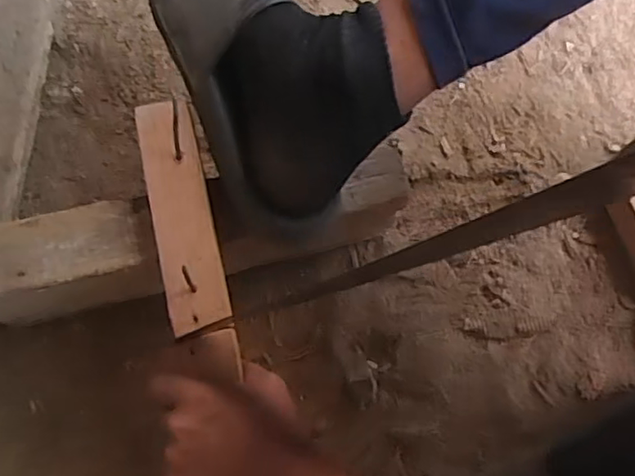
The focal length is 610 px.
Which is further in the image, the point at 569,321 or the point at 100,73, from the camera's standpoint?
the point at 100,73

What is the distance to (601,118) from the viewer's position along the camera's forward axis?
23.40 inches

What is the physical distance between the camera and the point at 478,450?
1.680 feet

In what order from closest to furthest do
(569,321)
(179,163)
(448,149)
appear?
(179,163) → (569,321) → (448,149)

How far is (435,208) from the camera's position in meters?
0.585

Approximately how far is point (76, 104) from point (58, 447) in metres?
0.323

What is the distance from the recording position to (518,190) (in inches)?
22.83

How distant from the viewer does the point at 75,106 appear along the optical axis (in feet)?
1.990

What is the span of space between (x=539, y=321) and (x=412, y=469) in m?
0.169

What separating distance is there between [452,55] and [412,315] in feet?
0.839

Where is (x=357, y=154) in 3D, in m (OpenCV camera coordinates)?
(0.026, -0.055, 0.402)

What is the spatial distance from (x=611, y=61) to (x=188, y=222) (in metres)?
0.452

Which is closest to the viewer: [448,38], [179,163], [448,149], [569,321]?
[448,38]

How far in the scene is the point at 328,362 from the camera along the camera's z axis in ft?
1.809

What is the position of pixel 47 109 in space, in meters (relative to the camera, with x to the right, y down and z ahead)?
(-0.266, -0.127, 0.604)

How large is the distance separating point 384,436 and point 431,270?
15.3 centimetres

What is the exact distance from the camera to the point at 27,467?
1.665 feet

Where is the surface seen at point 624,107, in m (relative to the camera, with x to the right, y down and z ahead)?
(0.299, -0.127, 0.596)

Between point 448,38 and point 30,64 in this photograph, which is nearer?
point 448,38

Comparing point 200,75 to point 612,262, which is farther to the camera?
point 612,262

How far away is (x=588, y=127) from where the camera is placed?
0.593 meters

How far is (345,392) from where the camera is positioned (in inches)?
21.54

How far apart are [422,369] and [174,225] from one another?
10.21 inches
